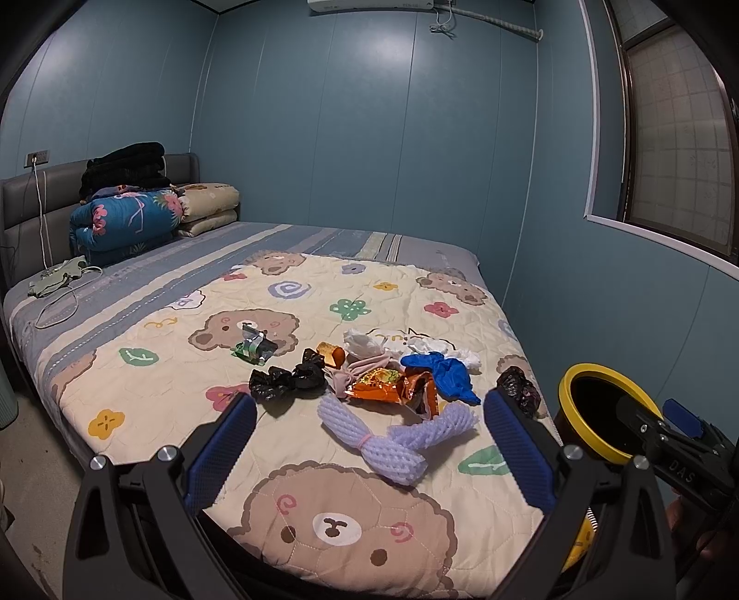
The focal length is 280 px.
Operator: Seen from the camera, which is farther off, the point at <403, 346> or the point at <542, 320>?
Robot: the point at <542, 320>
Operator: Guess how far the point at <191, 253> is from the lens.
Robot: approx. 116.8 centimeters
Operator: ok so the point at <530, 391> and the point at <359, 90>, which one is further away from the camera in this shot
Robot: the point at <359, 90>
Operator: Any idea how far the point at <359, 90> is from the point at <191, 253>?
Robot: approx. 148.9 centimeters
